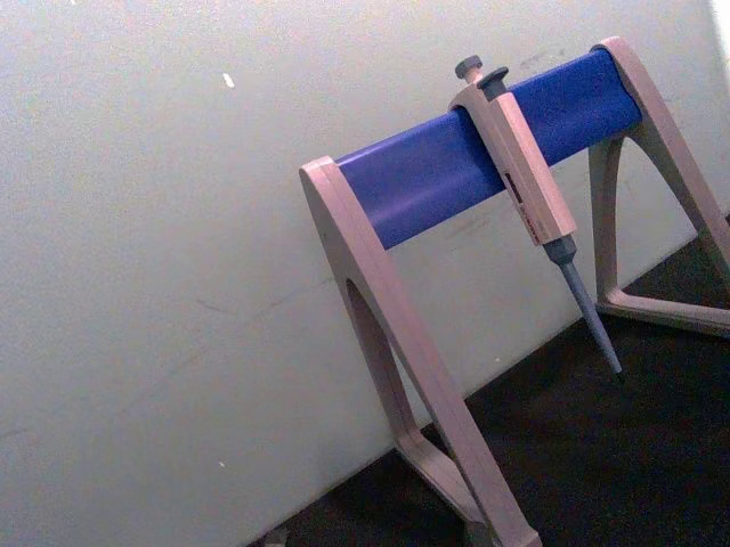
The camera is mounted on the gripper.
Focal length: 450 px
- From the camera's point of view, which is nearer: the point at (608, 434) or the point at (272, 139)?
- The point at (608, 434)
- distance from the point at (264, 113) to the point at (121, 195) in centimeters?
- Approximately 12.2 cm
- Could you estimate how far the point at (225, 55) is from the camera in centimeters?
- Approximately 33.1 cm
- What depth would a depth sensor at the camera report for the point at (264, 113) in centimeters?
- Approximately 34.7 cm
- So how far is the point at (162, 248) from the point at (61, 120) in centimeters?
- Approximately 10.9 cm
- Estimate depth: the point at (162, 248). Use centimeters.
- Approximately 34.1 cm
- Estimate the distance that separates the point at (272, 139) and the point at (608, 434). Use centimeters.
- Approximately 30.7 cm
